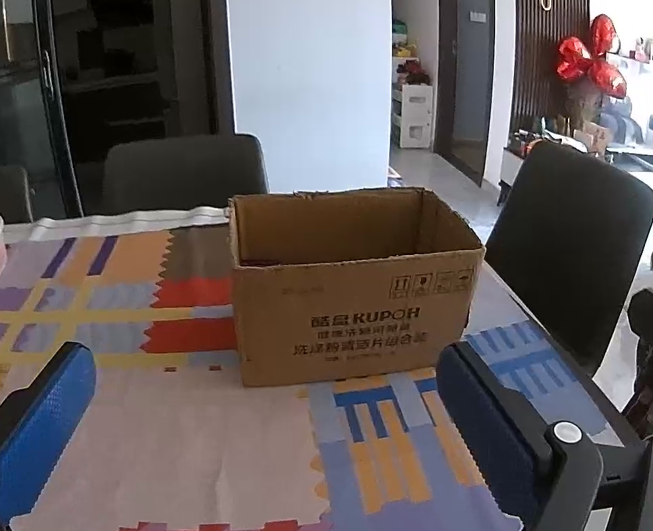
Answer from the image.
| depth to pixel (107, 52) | 2464 millimeters |
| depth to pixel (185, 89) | 1476 millimeters |
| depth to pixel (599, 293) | 691 millimeters |
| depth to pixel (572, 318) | 747 millimeters |
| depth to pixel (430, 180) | 3017 millimeters |
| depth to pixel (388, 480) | 320 millimeters |
